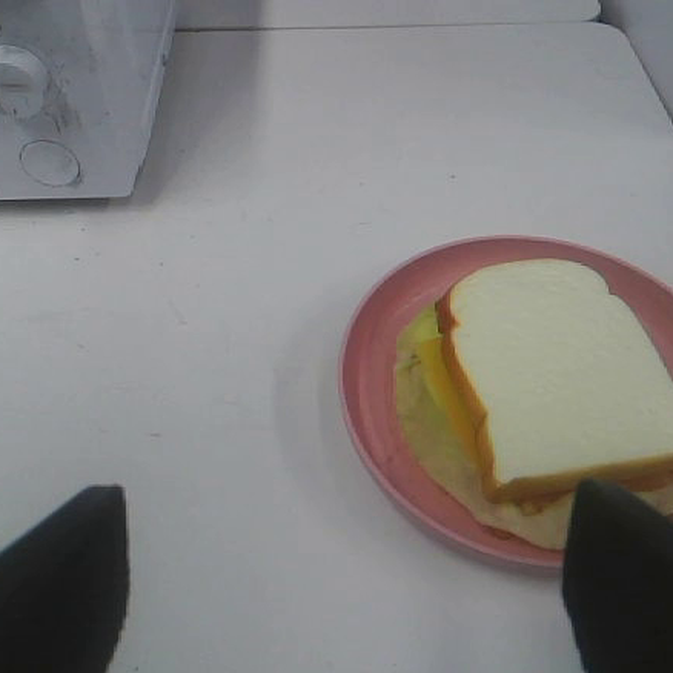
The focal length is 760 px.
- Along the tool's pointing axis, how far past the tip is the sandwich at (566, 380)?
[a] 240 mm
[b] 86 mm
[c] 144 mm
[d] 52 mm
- a
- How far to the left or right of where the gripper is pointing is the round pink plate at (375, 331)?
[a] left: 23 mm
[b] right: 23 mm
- b
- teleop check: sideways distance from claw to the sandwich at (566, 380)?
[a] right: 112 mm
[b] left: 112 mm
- a
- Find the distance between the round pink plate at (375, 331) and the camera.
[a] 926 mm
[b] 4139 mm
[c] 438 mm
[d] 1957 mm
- c
